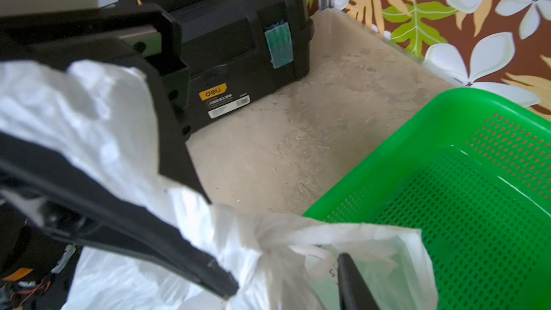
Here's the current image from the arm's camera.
What would it take, sideways and vertically, for the arm to point at the bag near column 84, row 108 (centimeters)?
Answer:
Left by 5.2 cm, then up by 7.1 cm
